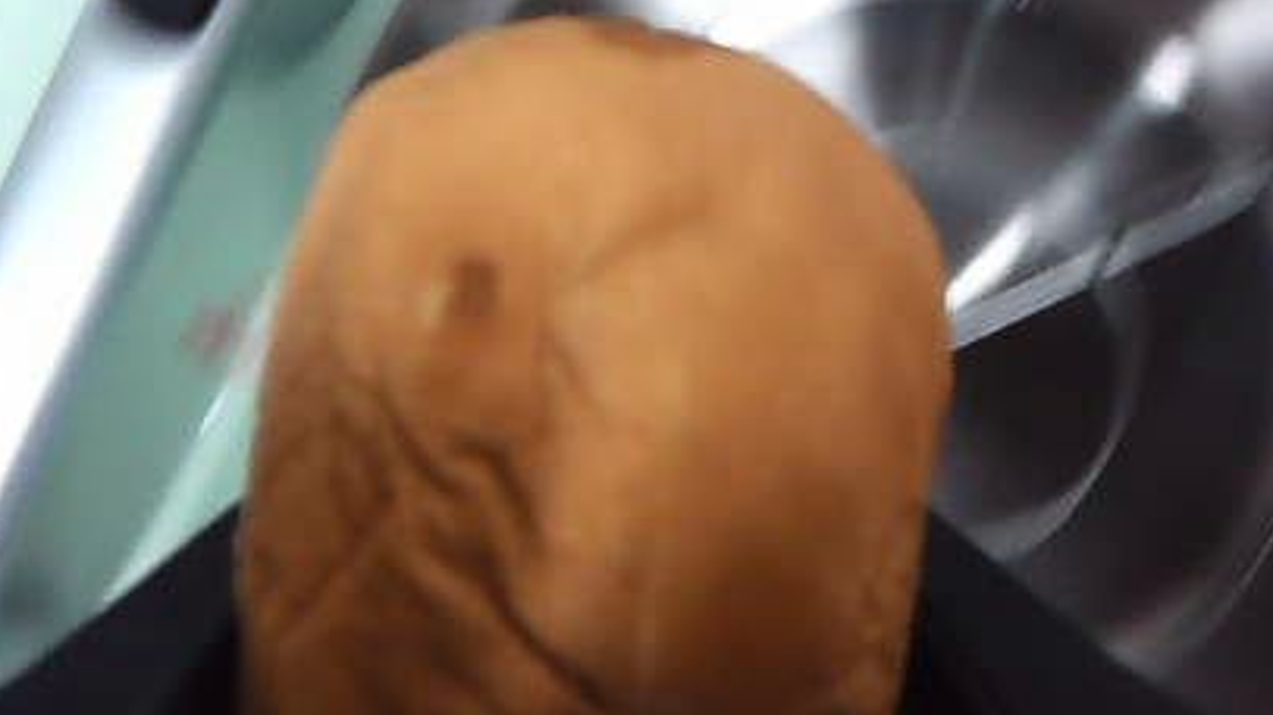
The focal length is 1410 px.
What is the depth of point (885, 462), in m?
0.082
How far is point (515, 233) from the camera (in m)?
0.081
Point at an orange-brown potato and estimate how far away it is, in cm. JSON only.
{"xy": [591, 484], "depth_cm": 7.5}
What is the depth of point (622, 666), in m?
0.073
